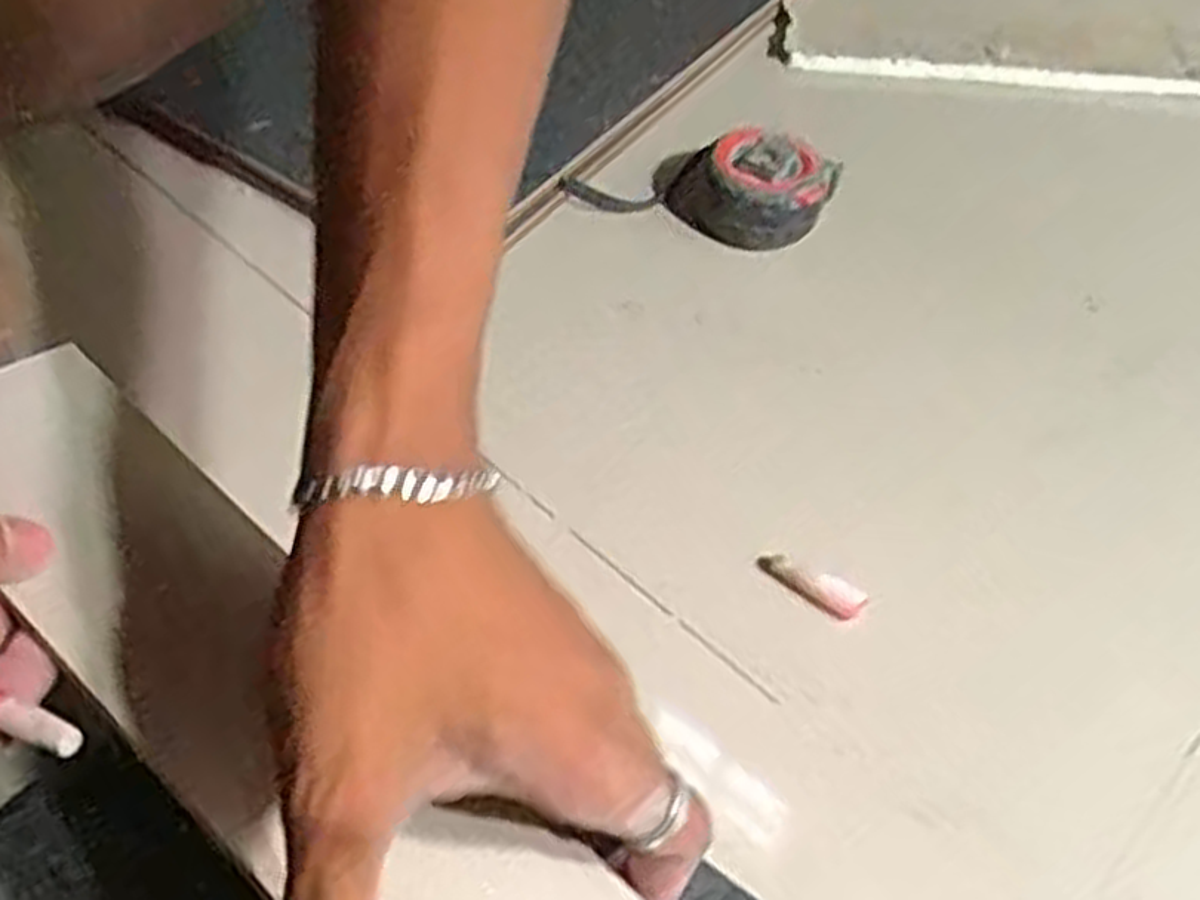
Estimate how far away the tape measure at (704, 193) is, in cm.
56.4
